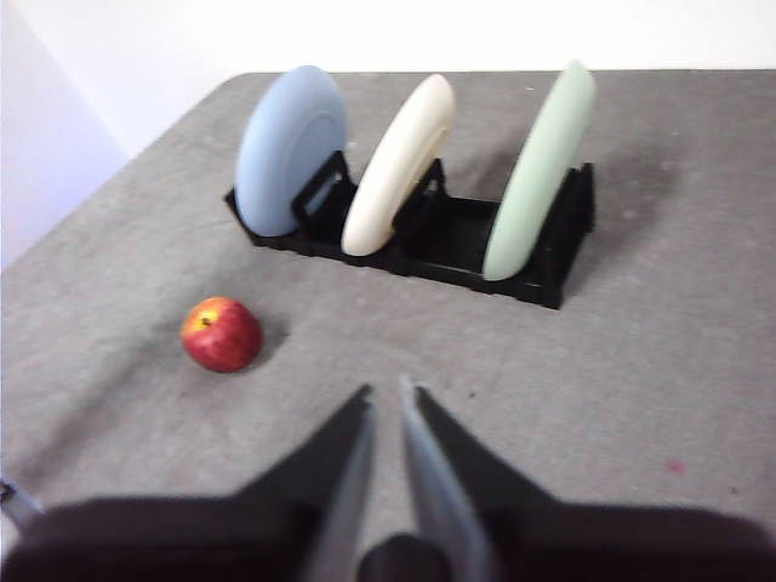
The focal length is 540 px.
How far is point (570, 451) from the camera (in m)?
0.412
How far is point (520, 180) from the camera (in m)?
0.385
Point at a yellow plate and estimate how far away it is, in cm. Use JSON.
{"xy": [400, 164], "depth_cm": 47.5}
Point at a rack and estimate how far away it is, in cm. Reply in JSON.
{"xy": [532, 284], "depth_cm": 49.5}
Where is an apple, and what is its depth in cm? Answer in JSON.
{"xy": [222, 334], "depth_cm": 52.0}
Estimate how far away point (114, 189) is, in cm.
90.7
